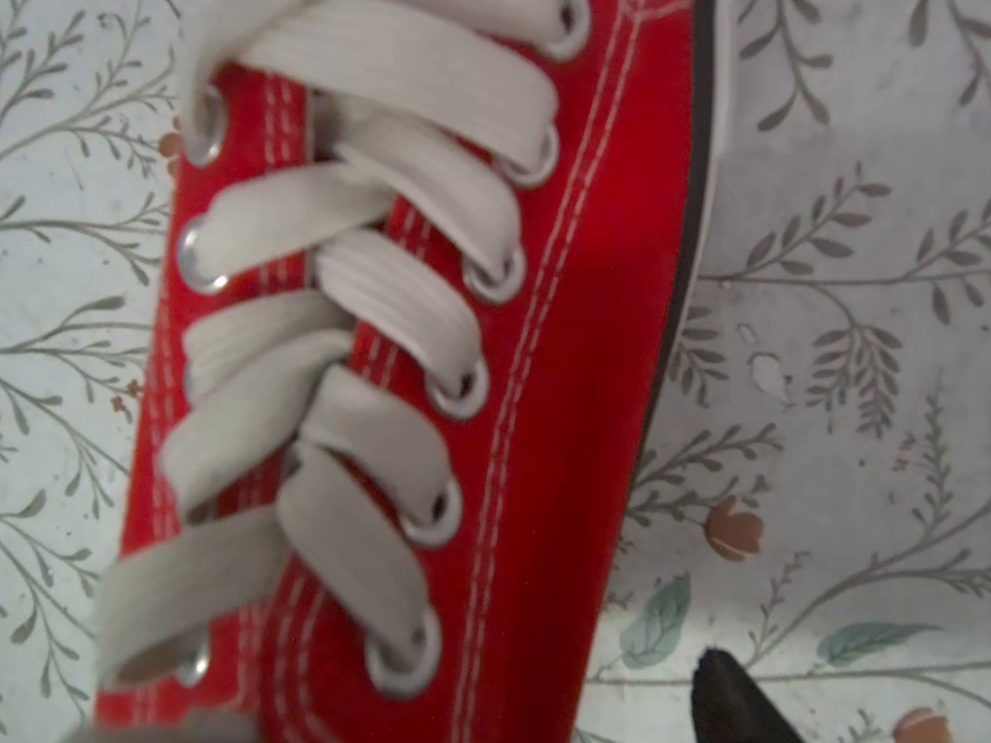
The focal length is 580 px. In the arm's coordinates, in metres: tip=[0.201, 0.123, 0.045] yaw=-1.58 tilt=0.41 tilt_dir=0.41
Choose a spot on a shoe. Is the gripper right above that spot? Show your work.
Shoe: at (447, 52)
Spot straight below the gripper: (556, 576)
Offset right in the image ≈ -0.009 m
Offset up in the image ≈ 0.088 m
Image right, in the arm's axes = (cos(yaw), sin(yaw)) = (cos(-1.58), sin(-1.58)) = (-0.009, -1.000)
Image up, in the arm's axes = (-sin(yaw), cos(yaw)) = (1.000, -0.009)
Move = offset right · image right + offset up · image up = -0.009 · (-0.009, -1.000) + 0.088 · (1.000, -0.009) = (0.088, 0.008) m
Goal = tip + move = (0.201, 0.123) + (0.088, 0.008) = (0.289, 0.131) m
Distance to move = √(0.088² + 0.008²) = 0.088 m
Lined up (within 0.02 m)? 0.088 ≥ 0.02, so no
